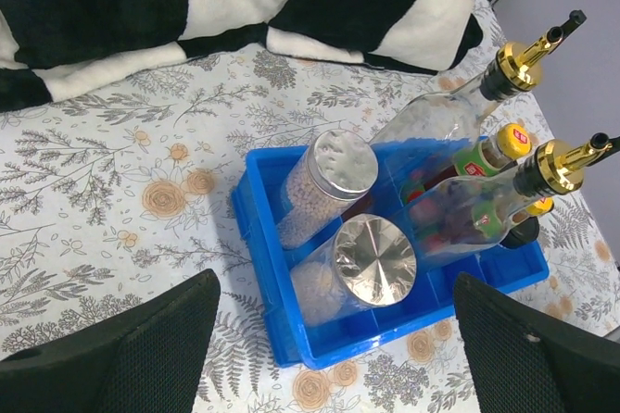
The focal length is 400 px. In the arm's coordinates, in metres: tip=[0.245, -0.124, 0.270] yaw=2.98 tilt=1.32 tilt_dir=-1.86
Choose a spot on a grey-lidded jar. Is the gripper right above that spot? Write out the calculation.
Grey-lidded jar: pixel (331, 178)
Spot straight below the gripper: (212, 351)
Error right in the image ≈ 0.044 m
Error up in the image ≈ 0.110 m
Image right, in the arm's axes = (cos(yaw), sin(yaw)) = (cos(2.98), sin(2.98)) = (-0.987, 0.161)
Image up, in the arm's axes = (-sin(yaw), cos(yaw)) = (-0.161, -0.987)
Move = error right · image right + error up · image up = 0.044 · (-0.987, 0.161) + 0.110 · (-0.161, -0.987) = (-0.061, -0.101) m
Goal = tip + move = (0.245, -0.124) + (-0.061, -0.101) = (0.184, -0.225) m
Length of the move = √((-0.061)² + (-0.101)²) = 0.118 m
Lined up (within 0.02 m)? 0.118 ≥ 0.02, so no
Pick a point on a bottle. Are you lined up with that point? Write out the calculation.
Bottle: pixel (481, 159)
Spot straight below the gripper: (212, 351)
Error right in the image ≈ 0.198 m
Error up in the image ≈ 0.170 m
Image right, in the arm's axes = (cos(yaw), sin(yaw)) = (cos(2.98), sin(2.98)) = (-0.987, 0.161)
Image up, in the arm's axes = (-sin(yaw), cos(yaw)) = (-0.161, -0.987)
Move = error right · image right + error up · image up = 0.198 · (-0.987, 0.161) + 0.170 · (-0.161, -0.987) = (-0.223, -0.136) m
Goal = tip + move = (0.245, -0.124) + (-0.223, -0.136) = (0.022, -0.260) m
Length of the move = √((-0.223)² + (-0.136)²) = 0.261 m
Lined up (within 0.02 m)? 0.261 ≥ 0.02, so no
